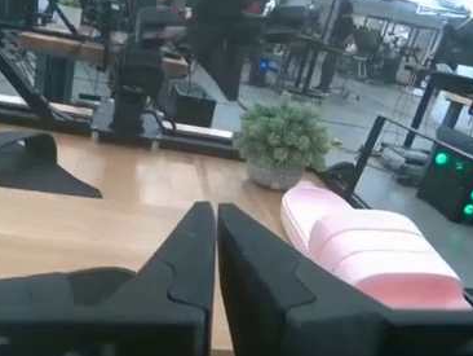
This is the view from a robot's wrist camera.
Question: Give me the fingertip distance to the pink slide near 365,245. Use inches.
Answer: That's about 9.8 inches.

